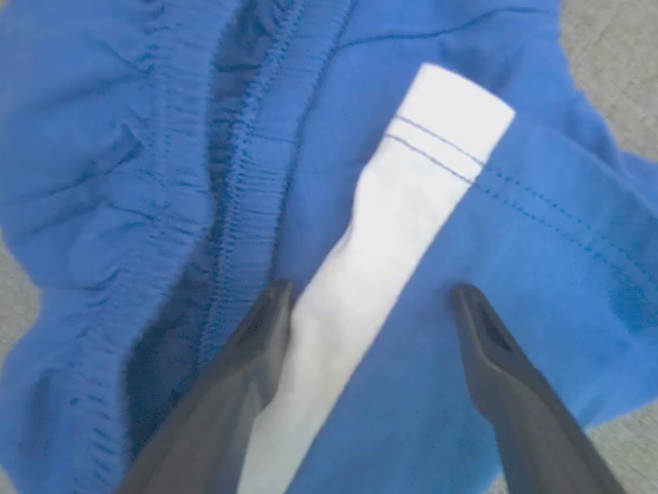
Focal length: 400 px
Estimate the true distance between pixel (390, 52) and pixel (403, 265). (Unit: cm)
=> 6 cm
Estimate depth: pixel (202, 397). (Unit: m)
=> 0.07 m
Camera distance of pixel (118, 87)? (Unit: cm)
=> 11 cm
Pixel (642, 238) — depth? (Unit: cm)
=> 10 cm
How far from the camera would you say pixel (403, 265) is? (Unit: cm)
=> 11 cm
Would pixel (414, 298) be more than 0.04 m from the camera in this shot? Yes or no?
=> yes
